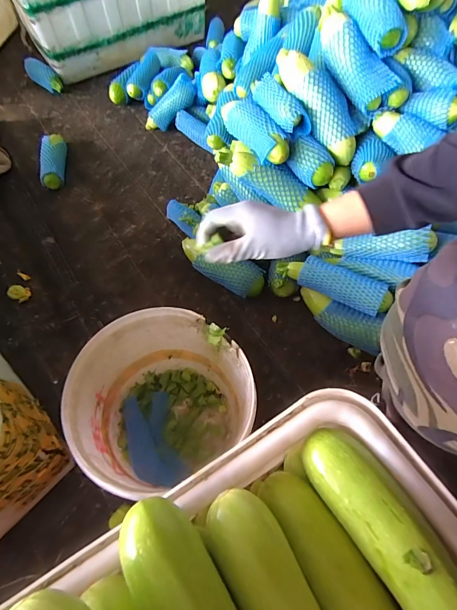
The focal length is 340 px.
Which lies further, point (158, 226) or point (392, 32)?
point (158, 226)

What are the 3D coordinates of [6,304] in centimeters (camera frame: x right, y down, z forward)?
(-53.6, -0.1, 82.9)

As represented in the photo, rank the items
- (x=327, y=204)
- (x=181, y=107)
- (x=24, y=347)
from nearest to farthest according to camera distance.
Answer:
1. (x=327, y=204)
2. (x=24, y=347)
3. (x=181, y=107)

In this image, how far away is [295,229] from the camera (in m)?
0.417

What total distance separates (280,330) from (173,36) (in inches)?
49.20

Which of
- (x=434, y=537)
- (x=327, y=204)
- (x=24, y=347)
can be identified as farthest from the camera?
(x=24, y=347)

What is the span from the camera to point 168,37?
131.5 cm

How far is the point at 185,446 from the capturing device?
0.653 meters

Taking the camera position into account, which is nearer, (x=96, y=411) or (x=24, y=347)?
(x=96, y=411)

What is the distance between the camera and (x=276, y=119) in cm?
70.8

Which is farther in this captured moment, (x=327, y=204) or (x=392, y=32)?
(x=392, y=32)

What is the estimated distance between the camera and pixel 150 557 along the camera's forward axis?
24.5 cm

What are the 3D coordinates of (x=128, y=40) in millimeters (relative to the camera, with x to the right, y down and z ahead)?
(-360, -948, 1229)

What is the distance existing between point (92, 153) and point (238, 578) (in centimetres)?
117.7

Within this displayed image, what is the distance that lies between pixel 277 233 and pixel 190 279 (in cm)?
44.5

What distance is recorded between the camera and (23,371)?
0.728 metres

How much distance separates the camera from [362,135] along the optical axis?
726mm

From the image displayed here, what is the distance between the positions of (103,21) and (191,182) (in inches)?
28.44

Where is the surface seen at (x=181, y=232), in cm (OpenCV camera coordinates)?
(-12.4, -19.4, 91.3)

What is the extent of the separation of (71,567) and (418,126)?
868 millimetres

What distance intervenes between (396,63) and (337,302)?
492 mm

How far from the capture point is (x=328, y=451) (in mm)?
321

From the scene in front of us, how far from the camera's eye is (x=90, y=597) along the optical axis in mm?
270
